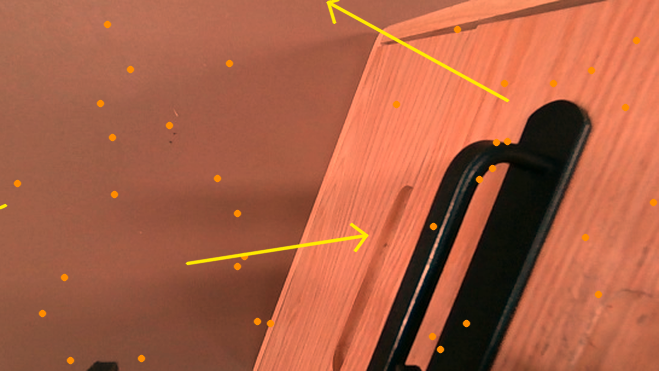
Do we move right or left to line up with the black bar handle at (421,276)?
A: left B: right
B
